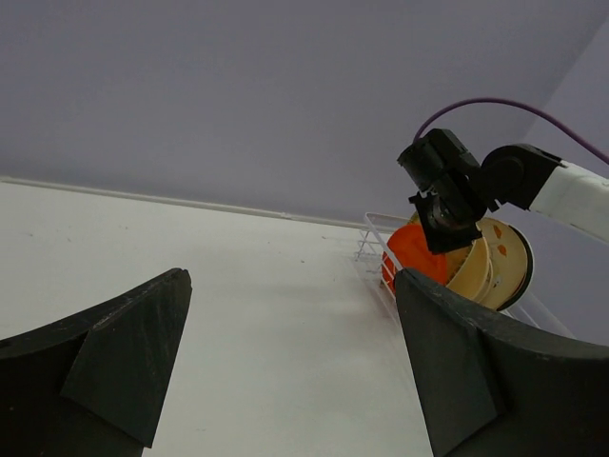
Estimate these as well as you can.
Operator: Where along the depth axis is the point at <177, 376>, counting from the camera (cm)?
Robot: 46.1 centimeters.
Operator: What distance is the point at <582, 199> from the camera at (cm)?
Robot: 37.2 centimeters.
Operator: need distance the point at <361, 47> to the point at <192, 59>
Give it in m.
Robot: 0.307 meters.
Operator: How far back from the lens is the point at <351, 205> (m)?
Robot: 0.939 meters.
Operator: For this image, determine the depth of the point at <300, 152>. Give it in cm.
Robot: 80.0 centimeters.
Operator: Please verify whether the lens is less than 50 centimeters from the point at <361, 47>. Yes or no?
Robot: No.
